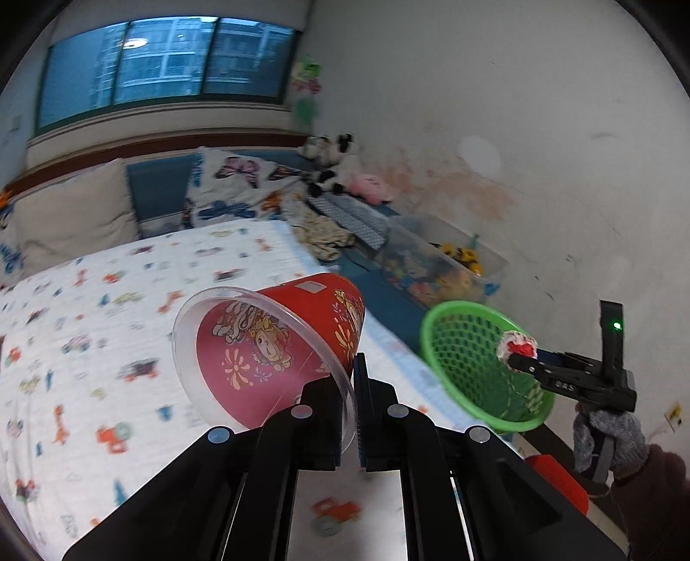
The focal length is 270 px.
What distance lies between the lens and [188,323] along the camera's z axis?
10.8 centimetres

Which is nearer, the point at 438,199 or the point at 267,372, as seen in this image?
the point at 267,372

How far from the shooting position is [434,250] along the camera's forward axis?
2.665 ft

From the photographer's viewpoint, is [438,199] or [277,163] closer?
[438,199]

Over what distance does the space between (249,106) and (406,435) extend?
2.12 meters

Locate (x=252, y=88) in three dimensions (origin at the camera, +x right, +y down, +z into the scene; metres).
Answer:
(-0.699, -1.574, 1.503)

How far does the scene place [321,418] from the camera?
0.08 meters

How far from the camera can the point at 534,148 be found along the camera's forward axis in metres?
0.68

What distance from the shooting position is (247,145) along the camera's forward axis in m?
1.32

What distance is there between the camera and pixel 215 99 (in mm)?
1375

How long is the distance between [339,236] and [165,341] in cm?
97.0

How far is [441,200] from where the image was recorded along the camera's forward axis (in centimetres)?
106.3

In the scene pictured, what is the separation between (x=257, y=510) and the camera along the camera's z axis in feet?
0.13

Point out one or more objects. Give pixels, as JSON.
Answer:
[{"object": "bed", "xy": [108, 328]}]

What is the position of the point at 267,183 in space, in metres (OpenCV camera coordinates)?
(-0.356, -0.510, 1.123)

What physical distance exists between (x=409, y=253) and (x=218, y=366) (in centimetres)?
86.9

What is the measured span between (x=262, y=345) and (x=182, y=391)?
0.17 m

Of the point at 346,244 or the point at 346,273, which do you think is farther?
the point at 346,244
